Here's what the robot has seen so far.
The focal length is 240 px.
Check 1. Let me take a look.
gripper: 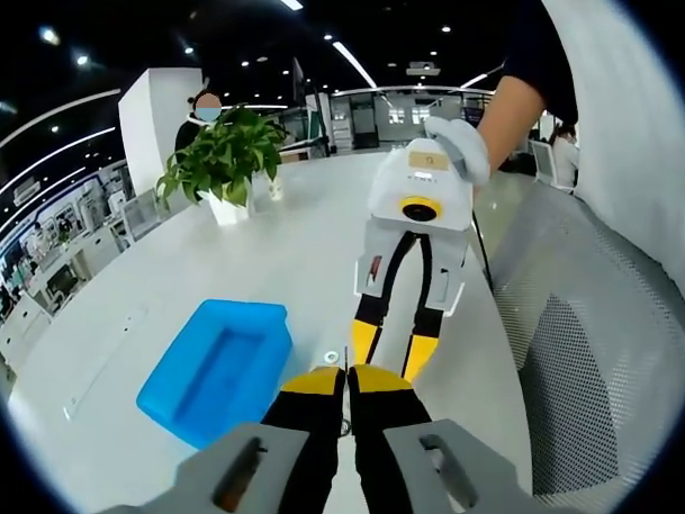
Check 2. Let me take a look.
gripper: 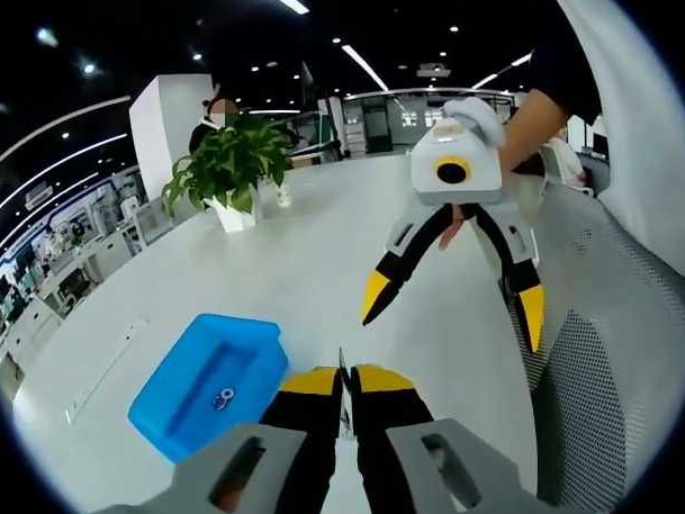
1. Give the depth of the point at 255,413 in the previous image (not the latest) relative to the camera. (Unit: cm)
around 16.5 centimetres
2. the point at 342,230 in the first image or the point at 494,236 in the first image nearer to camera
the point at 342,230 in the first image
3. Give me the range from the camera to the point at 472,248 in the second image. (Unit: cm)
around 36.7 centimetres
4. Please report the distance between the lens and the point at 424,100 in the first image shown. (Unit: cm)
around 472.1 centimetres
